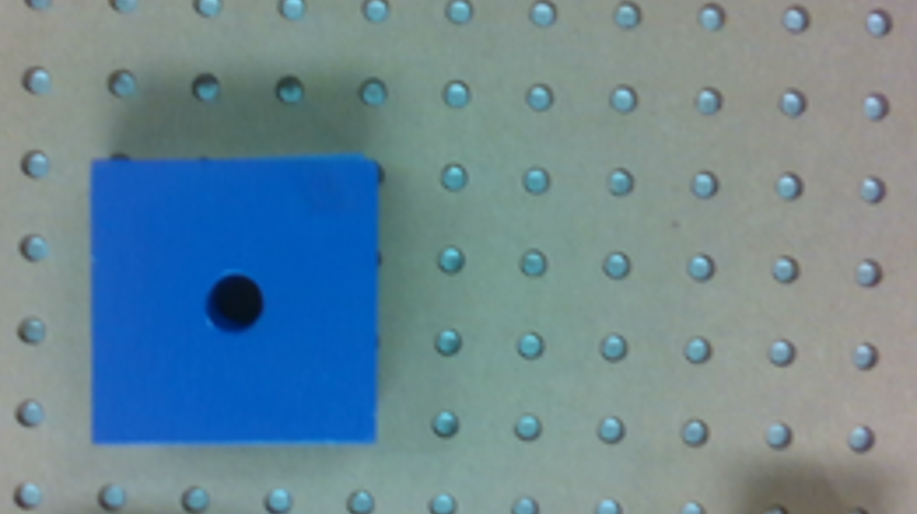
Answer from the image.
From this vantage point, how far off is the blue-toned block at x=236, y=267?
about 0.299 meters

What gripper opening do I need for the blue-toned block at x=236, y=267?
about 0.079 meters

